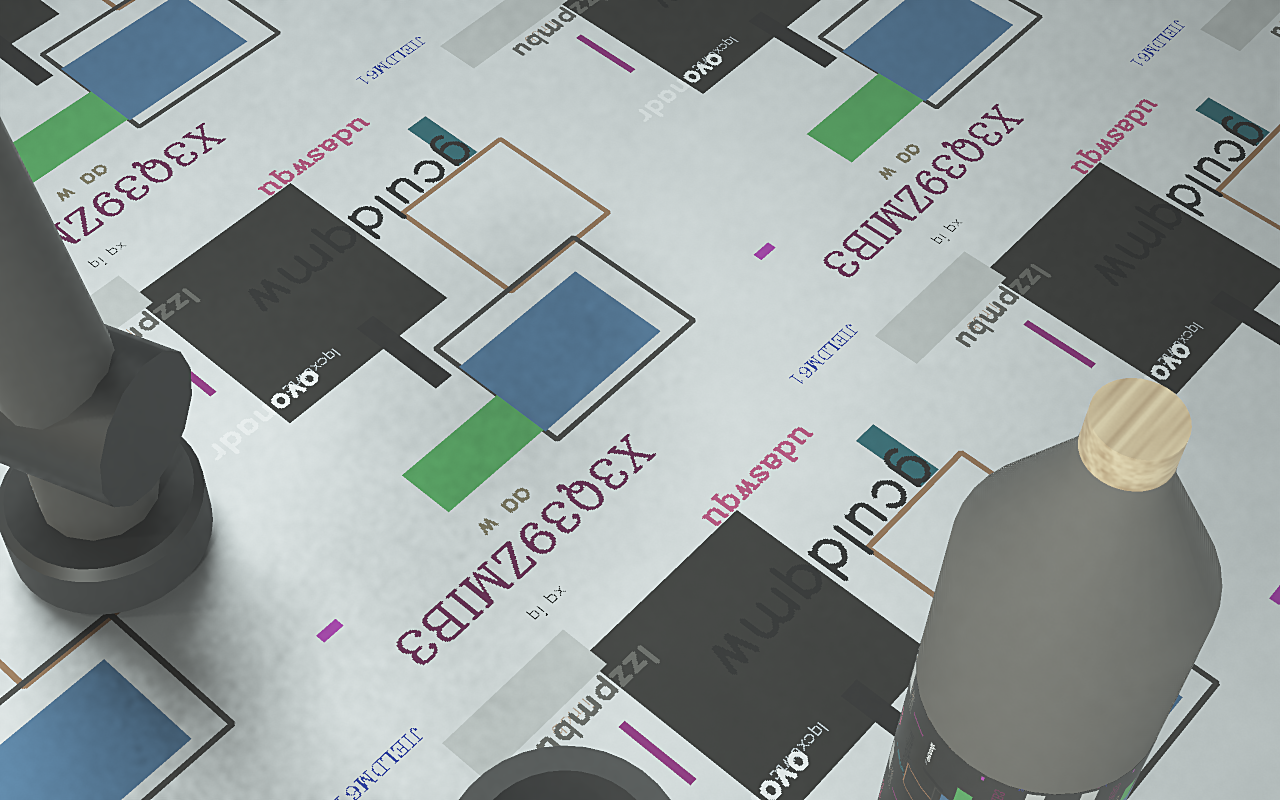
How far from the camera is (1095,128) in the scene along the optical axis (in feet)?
3.602

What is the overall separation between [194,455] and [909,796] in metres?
0.364

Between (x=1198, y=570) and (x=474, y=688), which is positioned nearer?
(x=1198, y=570)

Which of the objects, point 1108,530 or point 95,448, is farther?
point 95,448

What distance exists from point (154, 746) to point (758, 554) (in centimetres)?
28.1

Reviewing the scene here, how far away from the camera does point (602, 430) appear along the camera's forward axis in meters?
0.966

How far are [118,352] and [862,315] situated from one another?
1.246 ft

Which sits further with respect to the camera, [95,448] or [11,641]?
[11,641]

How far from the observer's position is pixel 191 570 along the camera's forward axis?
90.6 cm

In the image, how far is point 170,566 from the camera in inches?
34.96

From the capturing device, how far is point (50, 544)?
877mm

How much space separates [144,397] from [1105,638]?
1.336 ft

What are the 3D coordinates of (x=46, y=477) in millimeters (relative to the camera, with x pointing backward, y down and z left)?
(-829, 32, 244)

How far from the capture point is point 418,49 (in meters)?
1.120

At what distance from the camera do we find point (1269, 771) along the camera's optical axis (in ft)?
2.841

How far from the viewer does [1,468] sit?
0.943m

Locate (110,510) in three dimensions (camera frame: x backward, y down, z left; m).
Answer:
(-0.865, 0.048, 0.228)

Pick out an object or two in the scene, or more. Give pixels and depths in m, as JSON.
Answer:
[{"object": "bottle", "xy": [1062, 616], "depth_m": 0.618}]
